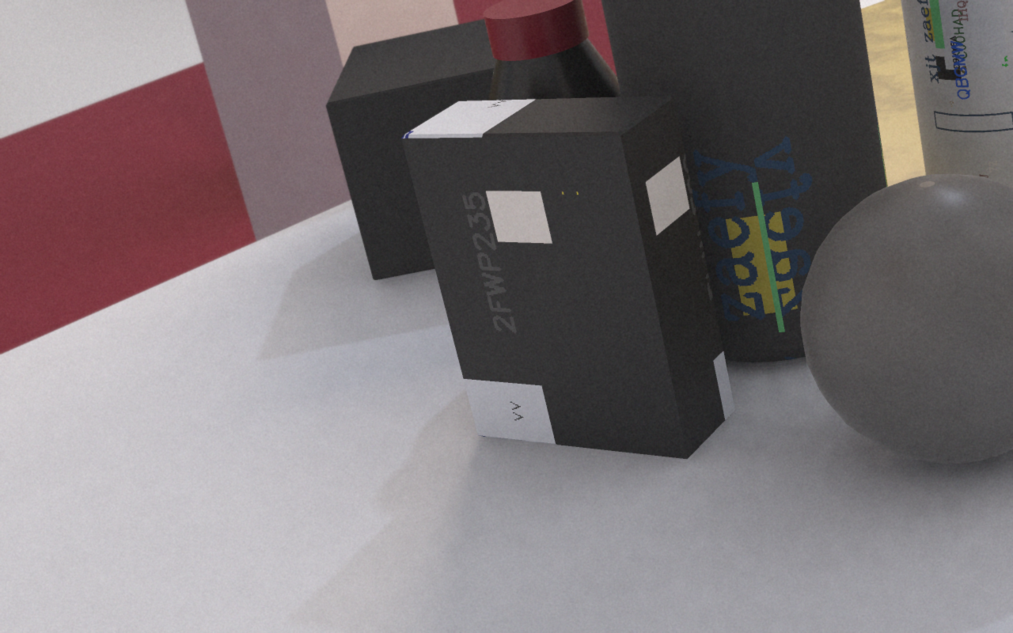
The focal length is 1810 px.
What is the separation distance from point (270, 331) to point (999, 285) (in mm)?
304

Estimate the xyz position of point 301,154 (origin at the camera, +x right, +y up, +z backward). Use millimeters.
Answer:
(-219, 173, -1931)

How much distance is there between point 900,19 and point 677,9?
1.215ft

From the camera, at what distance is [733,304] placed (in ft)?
1.703

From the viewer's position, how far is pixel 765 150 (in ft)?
1.631

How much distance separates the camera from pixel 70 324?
69.9cm

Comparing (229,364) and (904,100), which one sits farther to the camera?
(904,100)

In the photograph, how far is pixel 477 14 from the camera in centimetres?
516.6

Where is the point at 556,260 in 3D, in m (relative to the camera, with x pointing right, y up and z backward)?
(0.013, 0.015, -0.481)

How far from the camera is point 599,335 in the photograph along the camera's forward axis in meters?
0.485

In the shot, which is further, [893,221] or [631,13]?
[631,13]

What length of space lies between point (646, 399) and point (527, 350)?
3.8cm

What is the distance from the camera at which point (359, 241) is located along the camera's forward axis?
71.3cm

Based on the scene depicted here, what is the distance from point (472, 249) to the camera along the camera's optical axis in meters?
0.497

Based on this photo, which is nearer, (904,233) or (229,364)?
(904,233)

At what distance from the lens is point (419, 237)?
2.160 ft

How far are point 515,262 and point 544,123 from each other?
1.58 inches
